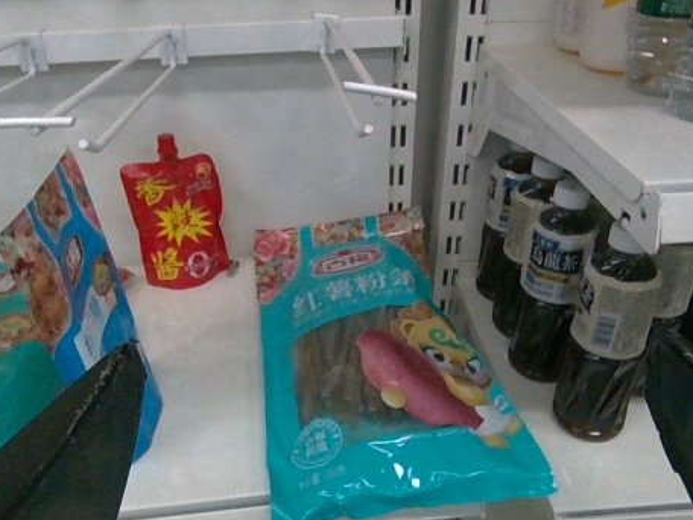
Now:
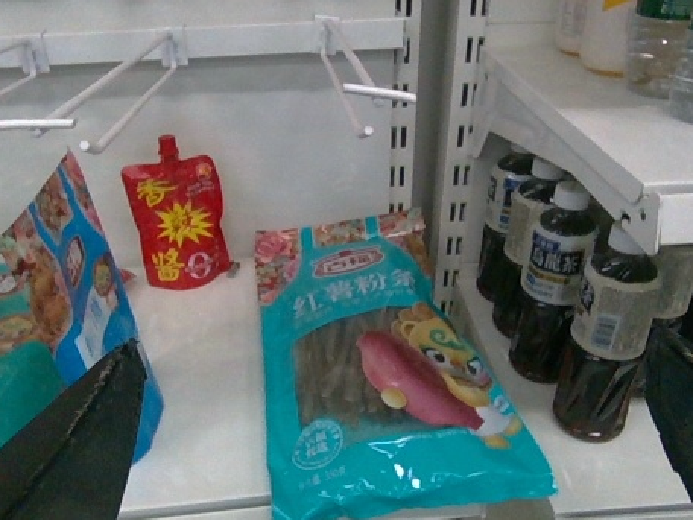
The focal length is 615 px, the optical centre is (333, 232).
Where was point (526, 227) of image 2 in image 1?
[526, 226]
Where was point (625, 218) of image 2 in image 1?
[625, 216]
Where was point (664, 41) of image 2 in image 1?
[665, 40]
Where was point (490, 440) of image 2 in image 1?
[489, 439]
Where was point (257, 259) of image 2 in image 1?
[256, 258]
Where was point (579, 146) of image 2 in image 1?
[579, 145]
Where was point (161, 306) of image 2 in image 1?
[160, 305]
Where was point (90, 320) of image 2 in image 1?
[89, 319]
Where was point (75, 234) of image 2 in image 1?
[74, 233]
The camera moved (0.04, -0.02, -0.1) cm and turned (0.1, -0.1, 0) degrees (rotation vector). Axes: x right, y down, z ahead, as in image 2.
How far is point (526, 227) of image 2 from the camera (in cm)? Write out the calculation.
Same point in image 1: (526, 226)
Lens distortion: small
Corrected for the turn = (526, 226) rotated by (-0.1, 0.1, 0) degrees = (527, 227)
Disparity in x = 527 - 526 = 1 px, too small to triangulate
Depth by eye: about 62.0 cm
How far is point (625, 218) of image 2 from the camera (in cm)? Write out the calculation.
Same point in image 1: (625, 216)
Lens distortion: small
Corrected for the turn = (625, 216) rotated by (-0.1, 0.1, 0) degrees = (626, 217)
Disparity in x = 626 - 625 = 1 px, too small to triangulate
Depth by eye: about 38.2 cm
